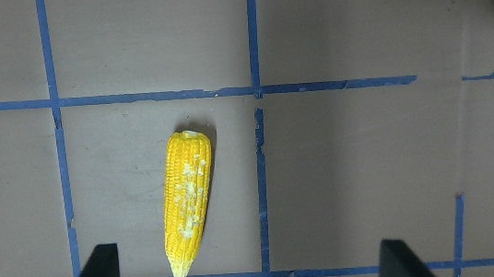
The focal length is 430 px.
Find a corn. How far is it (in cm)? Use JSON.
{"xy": [188, 147], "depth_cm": 46.7}
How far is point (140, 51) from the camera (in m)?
0.48
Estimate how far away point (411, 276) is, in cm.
12.1
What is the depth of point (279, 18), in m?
0.48
